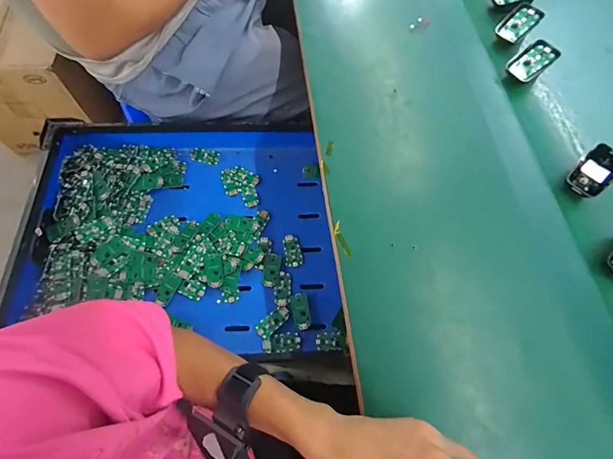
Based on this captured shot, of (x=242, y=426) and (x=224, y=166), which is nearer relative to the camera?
(x=242, y=426)

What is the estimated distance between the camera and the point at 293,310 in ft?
2.04

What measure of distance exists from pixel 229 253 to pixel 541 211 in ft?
1.64

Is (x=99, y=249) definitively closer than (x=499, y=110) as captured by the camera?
No

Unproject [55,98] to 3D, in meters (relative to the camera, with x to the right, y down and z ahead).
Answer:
(-0.807, -0.421, 1.069)

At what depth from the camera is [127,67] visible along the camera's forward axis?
592 millimetres

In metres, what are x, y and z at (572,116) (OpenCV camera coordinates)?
(0.399, -0.170, 0.527)

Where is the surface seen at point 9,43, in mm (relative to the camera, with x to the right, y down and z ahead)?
(-916, -575, 1020)

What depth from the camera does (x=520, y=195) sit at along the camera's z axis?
18.27 inches

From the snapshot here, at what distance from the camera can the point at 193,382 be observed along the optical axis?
0.35 m

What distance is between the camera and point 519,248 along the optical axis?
1.451 feet

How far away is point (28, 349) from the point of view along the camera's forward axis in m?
0.19

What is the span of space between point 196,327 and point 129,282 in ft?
0.48

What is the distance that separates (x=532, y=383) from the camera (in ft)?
1.27

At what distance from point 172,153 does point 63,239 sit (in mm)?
266

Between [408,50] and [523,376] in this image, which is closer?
[523,376]

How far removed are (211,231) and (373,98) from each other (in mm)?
387

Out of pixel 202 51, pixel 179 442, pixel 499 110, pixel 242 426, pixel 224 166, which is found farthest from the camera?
pixel 224 166

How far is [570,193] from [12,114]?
1.57 metres

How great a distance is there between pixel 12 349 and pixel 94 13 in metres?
0.41

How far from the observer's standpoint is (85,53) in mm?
456

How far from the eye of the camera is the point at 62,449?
0.18 metres

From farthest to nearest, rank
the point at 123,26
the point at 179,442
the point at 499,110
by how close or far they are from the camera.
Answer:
the point at 499,110 > the point at 123,26 > the point at 179,442
